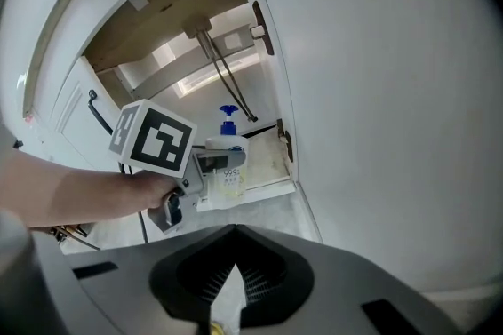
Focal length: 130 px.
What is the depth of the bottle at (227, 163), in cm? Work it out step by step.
Physical size ≈ 19.6 cm
Edge pixels: (227, 105), (227, 207)
Size in pixels = 207 − 105 = 102 px
Depth = focal length × physical size / size in pixels = 130 × 19.6 / 102 = 25.0 cm
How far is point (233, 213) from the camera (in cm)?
53.3
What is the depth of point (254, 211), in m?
0.503
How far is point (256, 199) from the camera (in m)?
0.372
